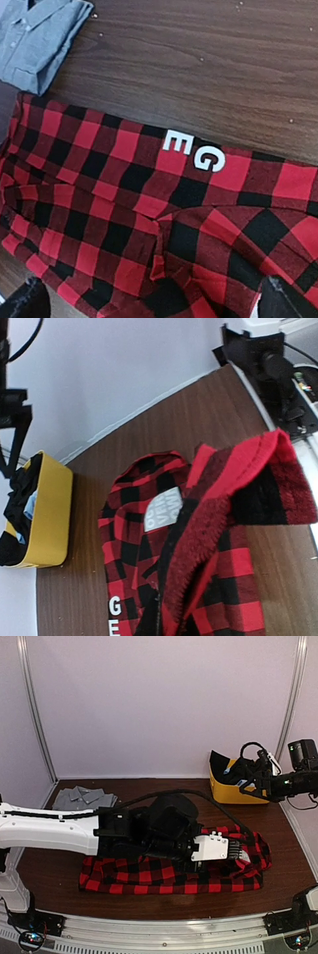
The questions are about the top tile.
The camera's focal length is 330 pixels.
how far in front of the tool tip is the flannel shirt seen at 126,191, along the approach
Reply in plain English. I'd say 27.2 centimetres.
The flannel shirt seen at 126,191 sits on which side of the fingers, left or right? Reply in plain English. Left, judging by the image.
